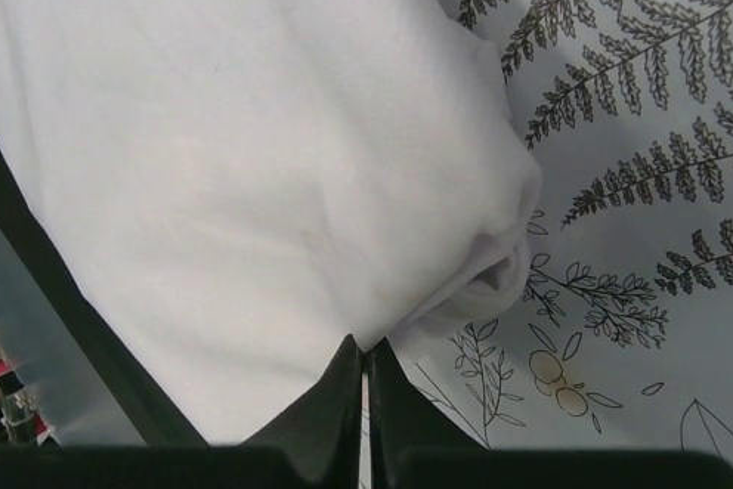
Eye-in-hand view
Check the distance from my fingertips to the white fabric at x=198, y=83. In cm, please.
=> 8.5 centimeters
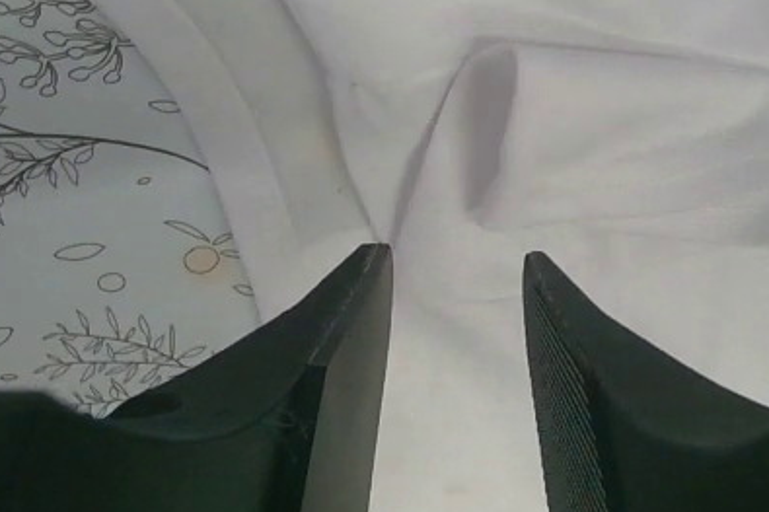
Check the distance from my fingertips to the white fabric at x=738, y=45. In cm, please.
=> 12.0 centimeters
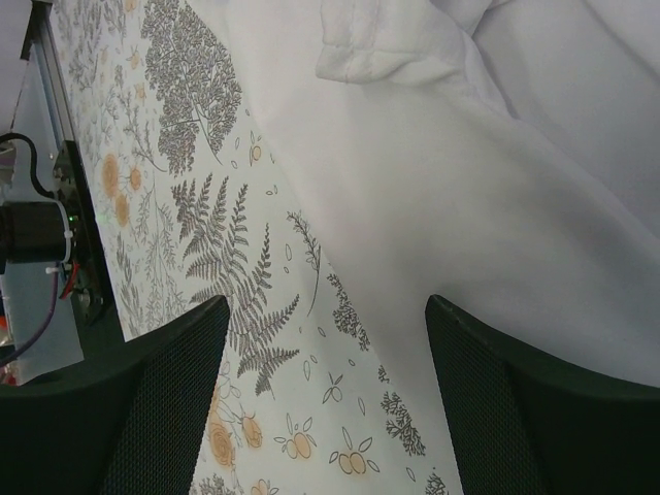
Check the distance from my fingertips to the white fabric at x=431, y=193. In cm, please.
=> 5.6 centimeters
